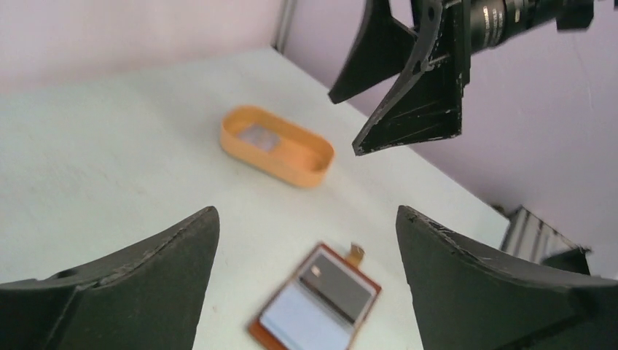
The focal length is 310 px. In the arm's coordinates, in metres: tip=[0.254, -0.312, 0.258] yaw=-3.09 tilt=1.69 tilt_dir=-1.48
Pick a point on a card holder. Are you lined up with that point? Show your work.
Card holder: at (321, 304)
Going straight down, the gripper lands: below the picture
Offset right in the picture ≈ 0.087 m
Offset up in the picture ≈ 0.070 m
Picture right, in the arm's axes = (cos(yaw), sin(yaw)) = (cos(-3.09), sin(-3.09)) = (-0.999, -0.052)
Picture up, in the arm's axes = (-sin(yaw), cos(yaw)) = (0.052, -0.999)
Move = offset right × picture right + offset up × picture up = 0.087 × (-0.999, -0.052) + 0.070 × (0.052, -0.999) = (-0.083, -0.074) m
Target = tip + move = (0.254, -0.312) + (-0.083, -0.074) = (0.171, -0.386) m
Length of the move = √((-0.083)² + (-0.074)²) = 0.111 m
Lined up (within 0.02 m)? 0.111 ≥ 0.02, so no
